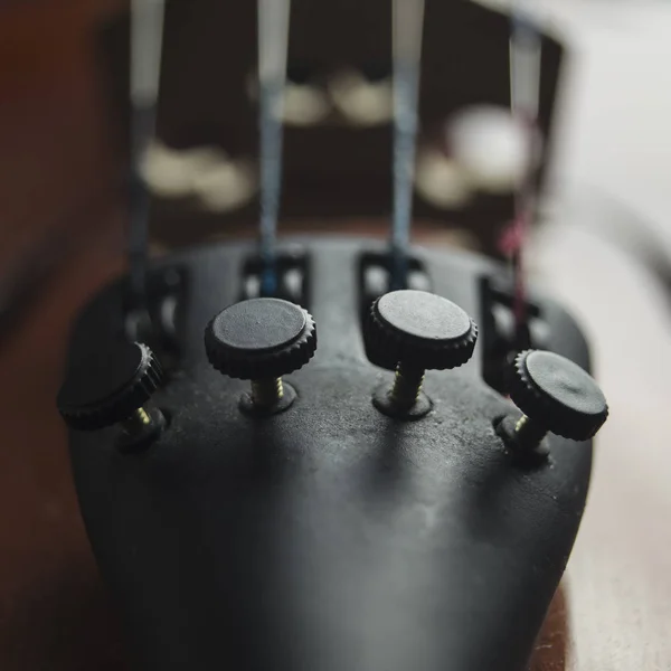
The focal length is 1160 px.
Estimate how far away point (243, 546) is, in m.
0.088
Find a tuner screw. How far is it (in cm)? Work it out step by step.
Location: (416, 343)
Edge pixels: (395, 415), (432, 294)
Size in pixels = √((432 − 395)² + (415 − 294)²) = 127 px
True size ≈ 1.0 cm
Depth = focal length × true size / size in pixels = 1160 × 1.0 / 127 = 9.1 cm
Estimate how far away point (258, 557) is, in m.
0.087
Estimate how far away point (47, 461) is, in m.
0.118
